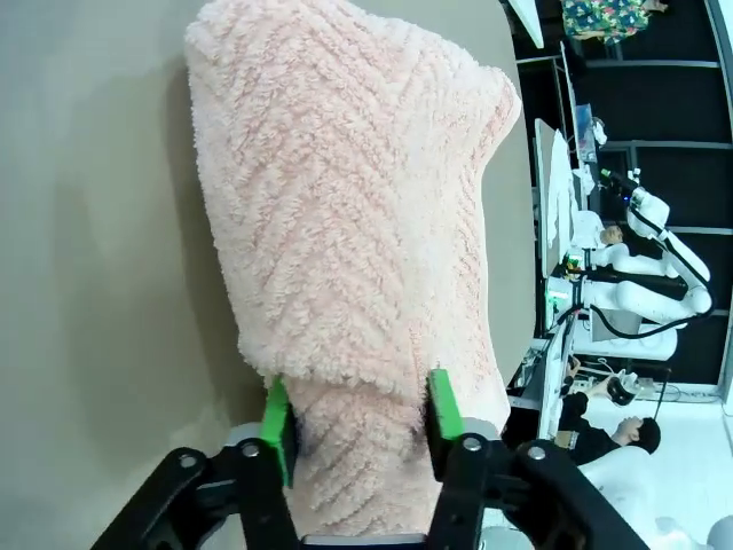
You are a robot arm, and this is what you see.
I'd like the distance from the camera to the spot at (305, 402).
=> Depth: 4.8 inches.
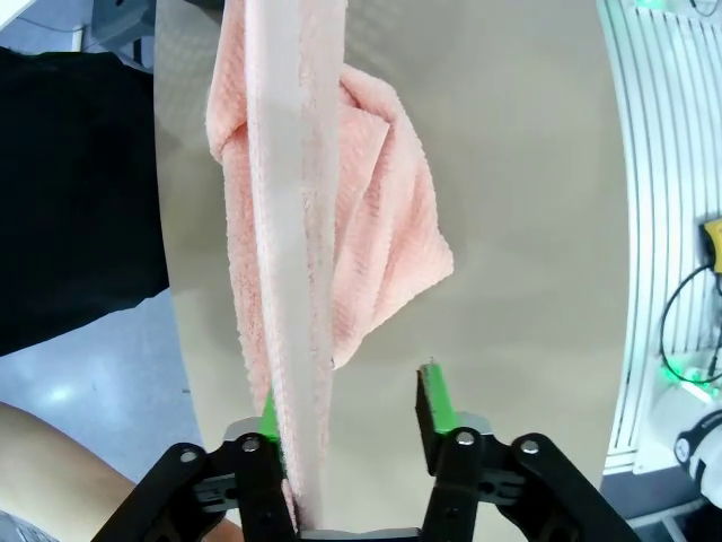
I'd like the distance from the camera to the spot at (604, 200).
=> Depth: 16.2 inches.
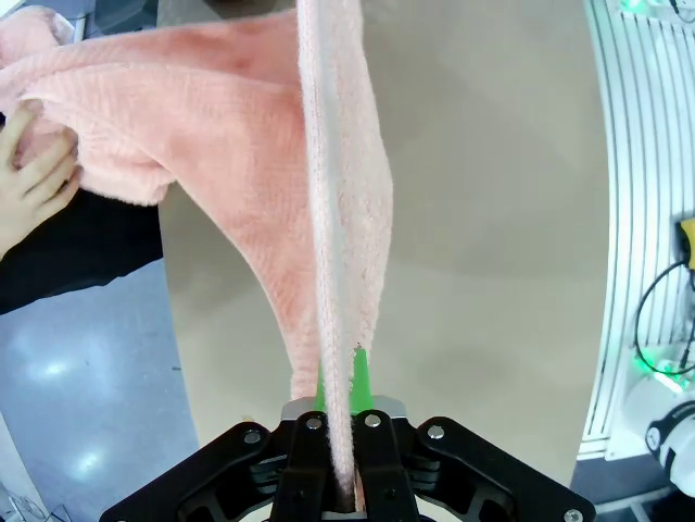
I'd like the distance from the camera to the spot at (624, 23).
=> Depth: 18.2 inches.
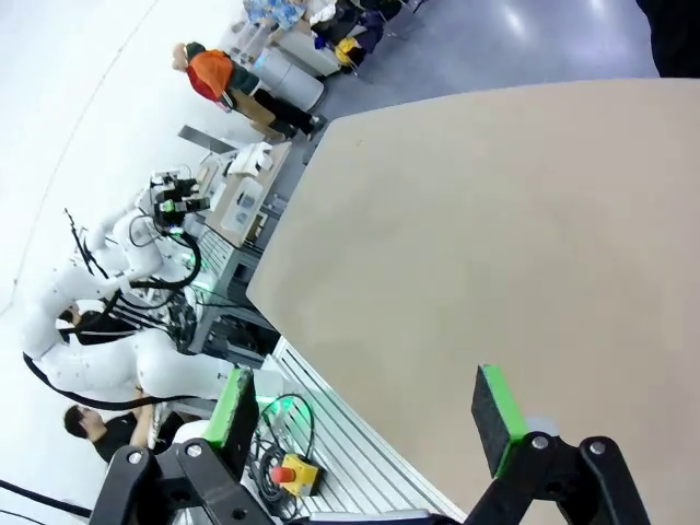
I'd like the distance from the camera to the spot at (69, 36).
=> Depth: 92.4 inches.
